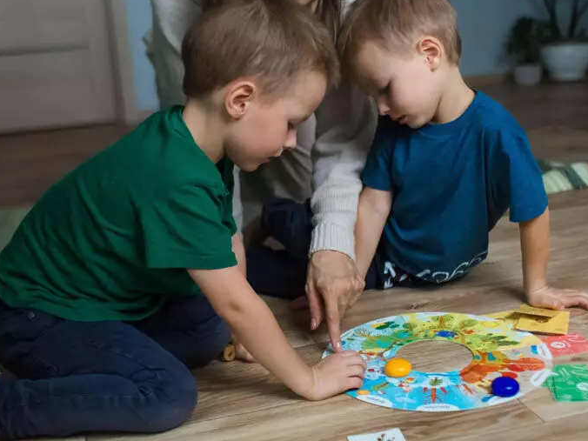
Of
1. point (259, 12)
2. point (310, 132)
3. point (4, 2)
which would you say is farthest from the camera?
point (4, 2)

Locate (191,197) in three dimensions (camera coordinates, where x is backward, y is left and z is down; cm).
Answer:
(-90, 11, -3)

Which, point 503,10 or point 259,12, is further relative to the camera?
point 503,10

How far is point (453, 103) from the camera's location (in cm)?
118

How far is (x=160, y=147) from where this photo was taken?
931 mm

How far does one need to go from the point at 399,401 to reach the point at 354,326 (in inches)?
10.3

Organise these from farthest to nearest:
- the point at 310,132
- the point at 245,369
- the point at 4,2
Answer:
the point at 4,2, the point at 310,132, the point at 245,369

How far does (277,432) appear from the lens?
91cm

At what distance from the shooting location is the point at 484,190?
3.97 ft

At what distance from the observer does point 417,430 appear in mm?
886

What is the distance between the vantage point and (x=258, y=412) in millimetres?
964

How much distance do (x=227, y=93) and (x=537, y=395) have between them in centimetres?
50

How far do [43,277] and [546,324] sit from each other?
666mm

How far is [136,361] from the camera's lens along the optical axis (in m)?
0.95

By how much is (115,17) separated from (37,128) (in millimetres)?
620

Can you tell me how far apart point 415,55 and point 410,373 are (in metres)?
0.43

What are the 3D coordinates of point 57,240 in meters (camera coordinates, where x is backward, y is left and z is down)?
(-0.99, 0.28, 0.02)

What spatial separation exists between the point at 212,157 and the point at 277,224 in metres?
0.46

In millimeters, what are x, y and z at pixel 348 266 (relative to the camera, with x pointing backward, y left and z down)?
(-1153, -78, 65)

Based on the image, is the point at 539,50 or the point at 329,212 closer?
the point at 329,212

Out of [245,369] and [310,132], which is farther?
[310,132]

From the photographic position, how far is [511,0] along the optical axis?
412 cm

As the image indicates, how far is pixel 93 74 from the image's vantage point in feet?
12.2
